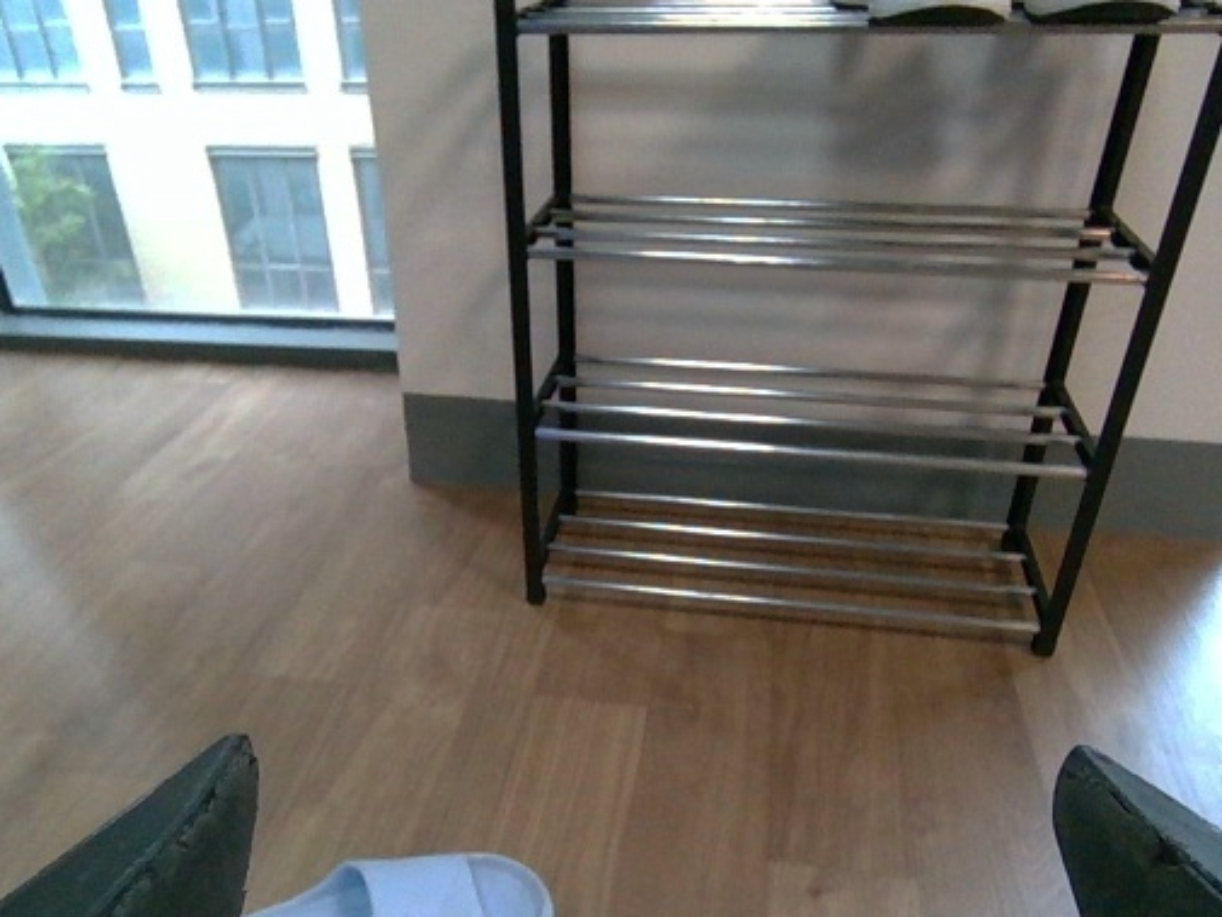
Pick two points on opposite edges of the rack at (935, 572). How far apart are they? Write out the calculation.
Physical span ≈ 50.7 cm
Edges: (511, 308), (1162, 308)
Apparent span = 1162 - 511 = 651 px
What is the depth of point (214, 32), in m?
1.439
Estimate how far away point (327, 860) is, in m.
0.715
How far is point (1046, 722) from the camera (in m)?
0.819
